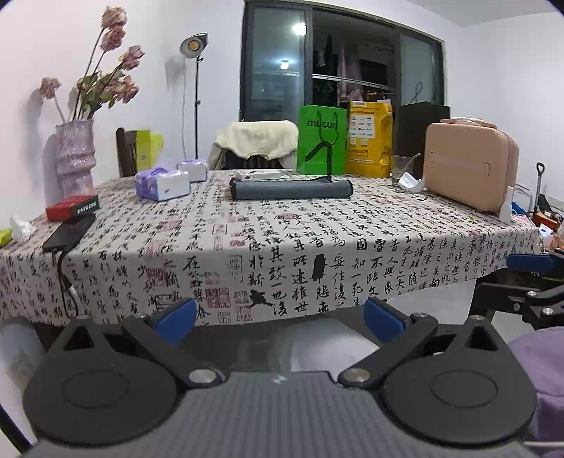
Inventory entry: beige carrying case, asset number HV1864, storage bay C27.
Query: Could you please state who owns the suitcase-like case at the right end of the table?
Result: The owner of the case cannot be determined from the photo.
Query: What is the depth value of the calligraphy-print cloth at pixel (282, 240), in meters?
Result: 0.385 m
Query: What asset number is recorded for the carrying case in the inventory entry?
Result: The recorded asset number is HV1864.
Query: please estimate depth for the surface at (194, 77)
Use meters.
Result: 1.809 m
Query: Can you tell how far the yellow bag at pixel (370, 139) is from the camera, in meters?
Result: 0.969 m
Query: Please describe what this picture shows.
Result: The picture shows a room with a table under a black-and-white patterned covering, holding a vase of pink flowers, a green bag, a yellow bag, a beige case and other items, with a black gripper with blue fingertips in the foreground.
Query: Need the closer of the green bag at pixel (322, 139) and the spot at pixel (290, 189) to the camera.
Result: the spot at pixel (290, 189)
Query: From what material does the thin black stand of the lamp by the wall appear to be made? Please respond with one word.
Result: Metal
